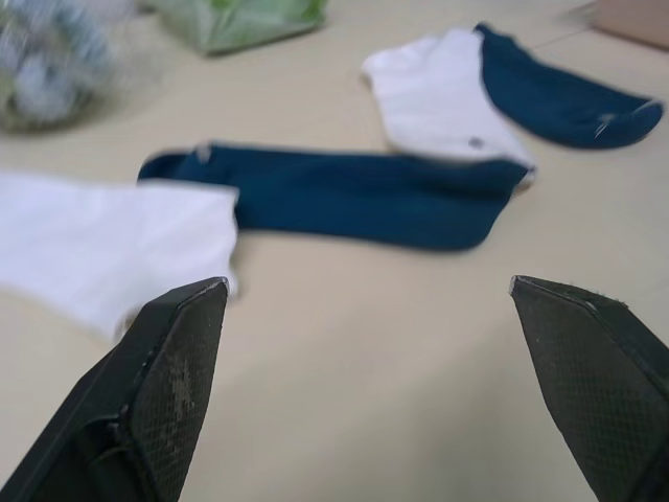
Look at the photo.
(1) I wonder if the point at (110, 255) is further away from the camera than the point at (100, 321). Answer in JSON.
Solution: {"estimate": true}
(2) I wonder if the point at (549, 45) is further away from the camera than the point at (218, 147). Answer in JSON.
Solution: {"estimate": true}
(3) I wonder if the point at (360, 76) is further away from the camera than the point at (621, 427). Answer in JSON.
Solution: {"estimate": true}
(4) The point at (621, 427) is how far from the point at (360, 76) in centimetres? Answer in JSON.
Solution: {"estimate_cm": 34.7}
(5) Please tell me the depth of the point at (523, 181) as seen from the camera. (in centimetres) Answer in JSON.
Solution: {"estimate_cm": 23.1}
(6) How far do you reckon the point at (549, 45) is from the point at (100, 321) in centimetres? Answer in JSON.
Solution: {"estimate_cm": 43.2}
